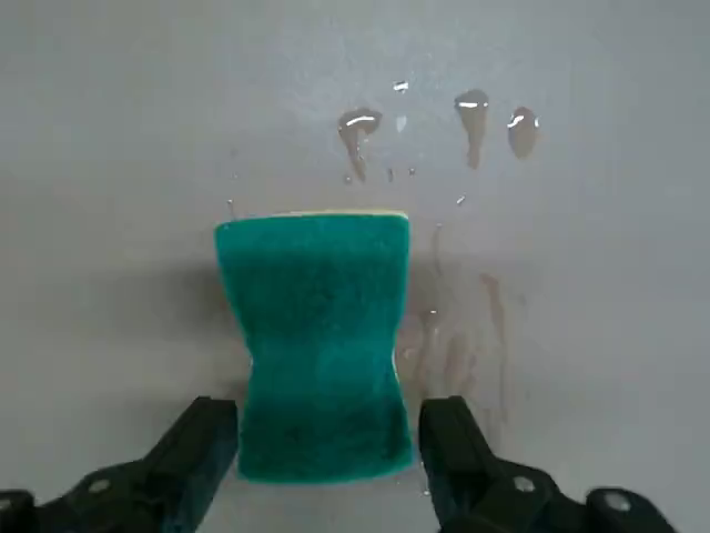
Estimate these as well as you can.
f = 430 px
Q1. Between point x=413, y=384 and the sponge at x=320, y=350, which is at greater depth?
A1. point x=413, y=384

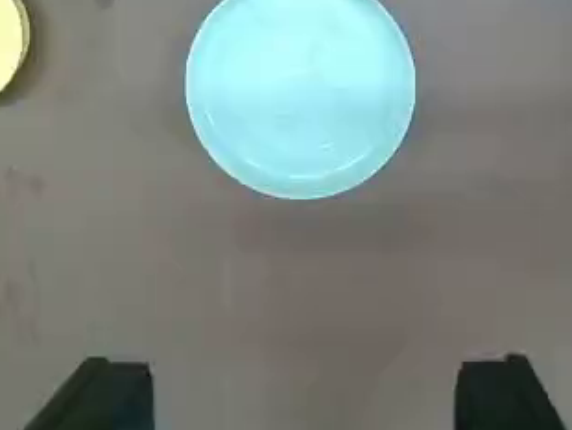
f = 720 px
Q2. Between the IKEA plate at x=301, y=83 and point x=272, y=412, which is at greater depth?
A2. point x=272, y=412

